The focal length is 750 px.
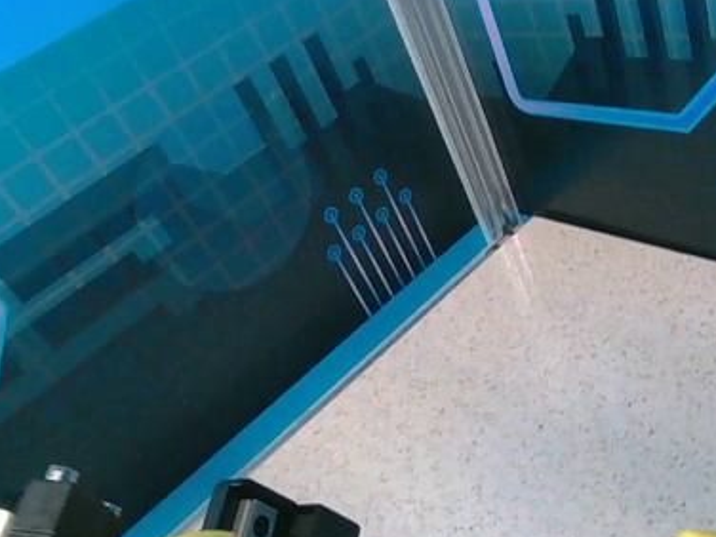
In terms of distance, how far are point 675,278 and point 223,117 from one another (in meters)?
0.46

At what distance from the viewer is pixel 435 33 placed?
31.93 inches

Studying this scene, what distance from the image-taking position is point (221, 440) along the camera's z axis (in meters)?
0.81

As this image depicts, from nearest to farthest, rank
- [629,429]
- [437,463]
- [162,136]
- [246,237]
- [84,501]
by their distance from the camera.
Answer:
[84,501] < [629,429] < [437,463] < [162,136] < [246,237]

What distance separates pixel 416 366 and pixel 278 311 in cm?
16.1

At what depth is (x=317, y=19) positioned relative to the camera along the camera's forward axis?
0.76 metres

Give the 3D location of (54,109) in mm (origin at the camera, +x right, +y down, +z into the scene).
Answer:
(-249, -131, 651)

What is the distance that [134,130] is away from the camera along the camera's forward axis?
689mm

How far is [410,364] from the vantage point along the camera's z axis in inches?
30.32

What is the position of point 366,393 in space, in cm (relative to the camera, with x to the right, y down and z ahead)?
(1.0, 12.8, 76.4)

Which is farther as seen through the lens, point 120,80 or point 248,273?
point 248,273

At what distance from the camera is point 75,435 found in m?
0.72

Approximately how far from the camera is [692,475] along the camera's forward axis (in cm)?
53.0

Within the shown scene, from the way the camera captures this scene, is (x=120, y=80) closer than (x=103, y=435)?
Yes

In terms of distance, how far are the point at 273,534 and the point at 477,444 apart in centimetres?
47.4

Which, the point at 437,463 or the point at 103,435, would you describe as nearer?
the point at 437,463

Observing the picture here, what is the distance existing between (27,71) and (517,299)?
49.5cm

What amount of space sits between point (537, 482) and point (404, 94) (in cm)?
45.3

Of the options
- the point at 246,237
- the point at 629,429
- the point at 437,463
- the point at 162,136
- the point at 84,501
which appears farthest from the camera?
the point at 246,237

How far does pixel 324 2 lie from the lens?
2.490ft

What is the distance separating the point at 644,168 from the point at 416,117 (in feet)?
0.88

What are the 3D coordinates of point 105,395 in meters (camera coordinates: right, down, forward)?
(-0.235, 0.120, 0.729)

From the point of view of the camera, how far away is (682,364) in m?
0.61
